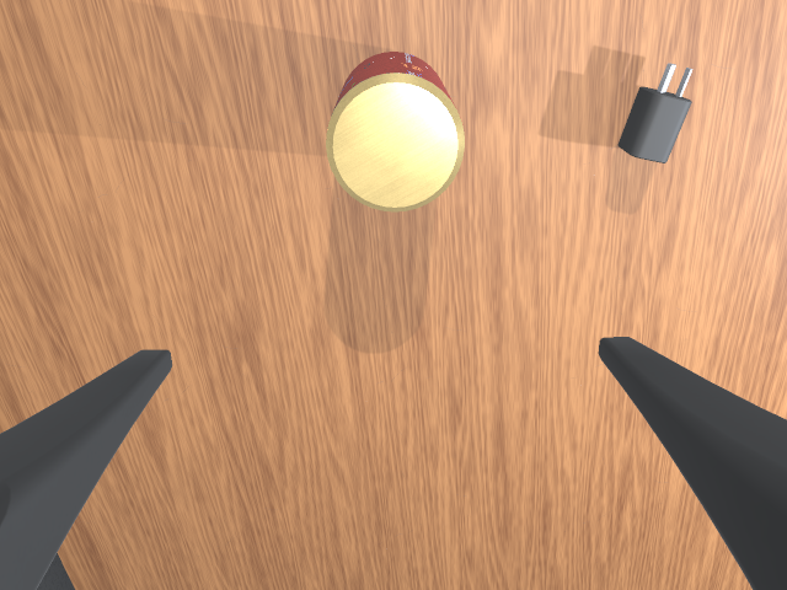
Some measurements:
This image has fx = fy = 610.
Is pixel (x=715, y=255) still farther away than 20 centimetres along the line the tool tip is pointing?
Yes
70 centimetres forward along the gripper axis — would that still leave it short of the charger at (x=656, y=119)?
No
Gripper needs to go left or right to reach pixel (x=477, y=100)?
Right
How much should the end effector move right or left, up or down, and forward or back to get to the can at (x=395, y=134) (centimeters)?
0.6 centimetres to the right, 3.0 centimetres up and 20.7 centimetres forward
